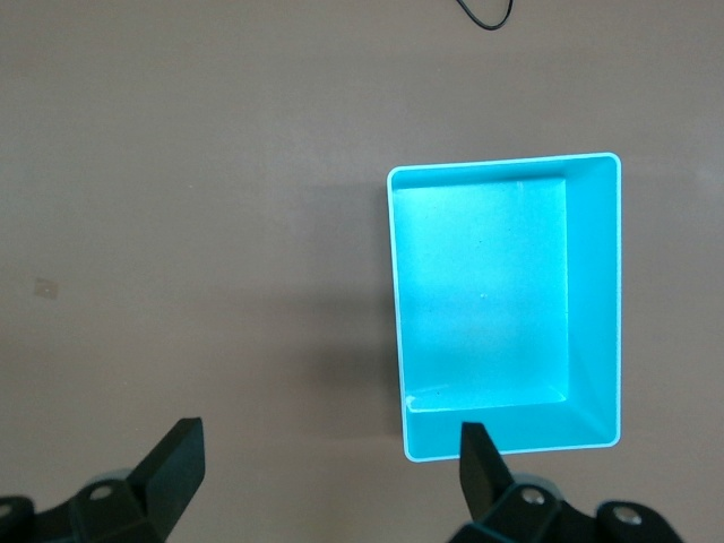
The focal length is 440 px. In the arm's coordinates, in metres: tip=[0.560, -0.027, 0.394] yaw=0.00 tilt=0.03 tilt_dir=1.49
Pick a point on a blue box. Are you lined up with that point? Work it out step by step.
Blue box: pixel (506, 246)
Where the gripper would land: (352, 293)
Error right in the picture ≈ 0.194 m
Error up in the picture ≈ 0.058 m
Picture right, in the arm's axes = (cos(yaw), sin(yaw)) = (cos(0.00), sin(0.00)) = (1.000, 0.000)
Picture up, in the arm's axes = (-sin(yaw), cos(yaw)) = (0.000, 1.000)
Move = error right · picture right + error up · picture up = 0.194 · (1.000, 0.000) + 0.058 · (0.000, 1.000) = (0.194, 0.058) m
New position = tip + move = (0.560, -0.027) + (0.194, 0.058) = (0.754, 0.031) m
Distance to move = √(0.194² + 0.058²) = 0.202 m
Lined up (within 0.02 m)? 0.202 ≥ 0.02, so no
